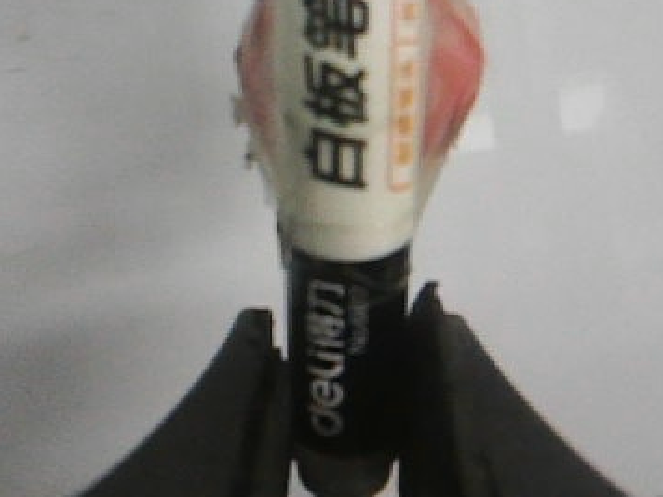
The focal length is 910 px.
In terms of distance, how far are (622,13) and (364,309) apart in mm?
116

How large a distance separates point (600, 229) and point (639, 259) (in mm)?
18

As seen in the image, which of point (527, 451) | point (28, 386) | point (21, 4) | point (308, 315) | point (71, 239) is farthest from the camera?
point (28, 386)

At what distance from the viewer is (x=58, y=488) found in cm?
25.0

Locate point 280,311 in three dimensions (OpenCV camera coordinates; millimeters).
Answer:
(-12, 15, 225)

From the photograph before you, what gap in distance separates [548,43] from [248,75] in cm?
11.0

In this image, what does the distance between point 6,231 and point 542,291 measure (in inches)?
5.17

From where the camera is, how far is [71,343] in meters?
0.217

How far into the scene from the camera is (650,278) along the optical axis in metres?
0.243

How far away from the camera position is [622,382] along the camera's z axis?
27.0cm

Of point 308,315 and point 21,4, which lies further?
point 21,4

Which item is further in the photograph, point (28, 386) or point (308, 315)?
point (28, 386)

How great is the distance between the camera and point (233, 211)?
0.661 ft

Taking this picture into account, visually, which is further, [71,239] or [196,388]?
[71,239]

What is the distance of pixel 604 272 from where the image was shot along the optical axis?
238 millimetres

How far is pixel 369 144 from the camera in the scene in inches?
3.58

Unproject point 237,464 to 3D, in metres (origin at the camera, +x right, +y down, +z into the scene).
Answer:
(-0.008, 0.018, 0.079)

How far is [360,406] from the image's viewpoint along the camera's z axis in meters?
0.109

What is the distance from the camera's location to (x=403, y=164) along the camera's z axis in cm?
9.5

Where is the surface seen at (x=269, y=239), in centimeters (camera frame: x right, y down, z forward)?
(-1.4, -0.2, 20.9)

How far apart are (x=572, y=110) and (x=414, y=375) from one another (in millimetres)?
112

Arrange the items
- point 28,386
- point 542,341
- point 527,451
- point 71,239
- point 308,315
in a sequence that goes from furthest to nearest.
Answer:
point 542,341 → point 28,386 → point 71,239 → point 308,315 → point 527,451

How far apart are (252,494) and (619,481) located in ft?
0.830
